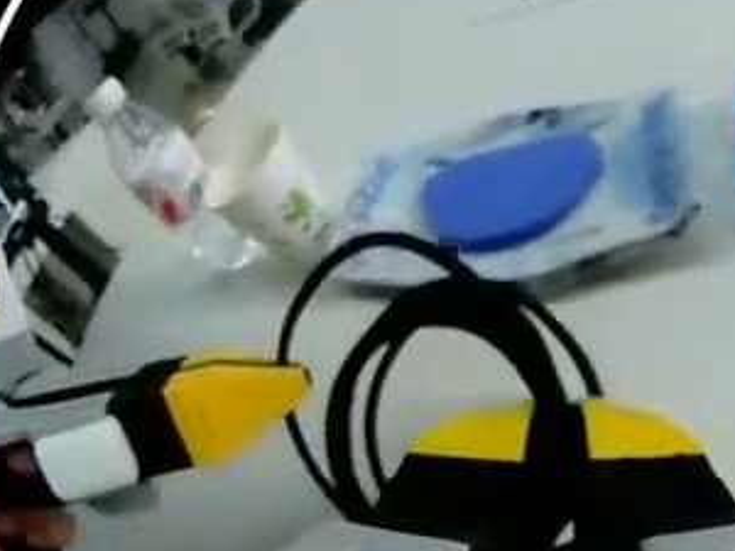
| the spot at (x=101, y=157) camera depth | 1811 millimetres |
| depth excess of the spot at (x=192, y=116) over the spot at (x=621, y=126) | 3700 millimetres |
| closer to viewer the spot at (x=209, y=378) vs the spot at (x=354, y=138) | the spot at (x=209, y=378) |
